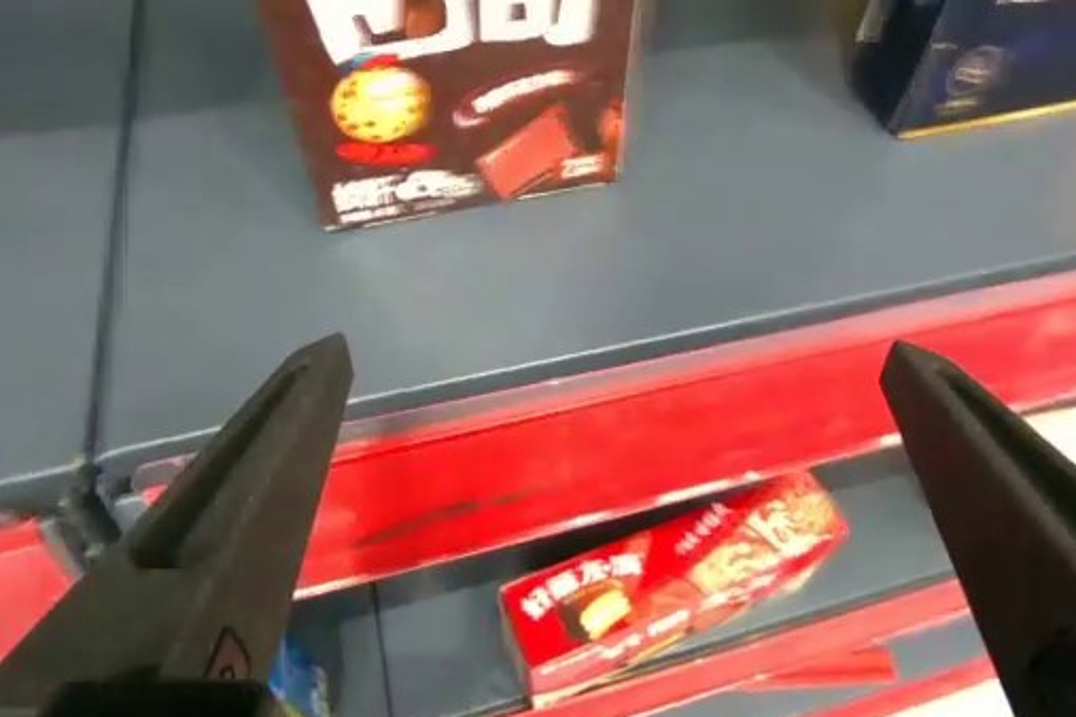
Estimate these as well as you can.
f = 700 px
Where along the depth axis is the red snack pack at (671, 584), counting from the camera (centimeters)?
That's 46.0 centimeters.
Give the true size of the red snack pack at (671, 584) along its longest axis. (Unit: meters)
I'd put the red snack pack at (671, 584) at 0.240 meters.
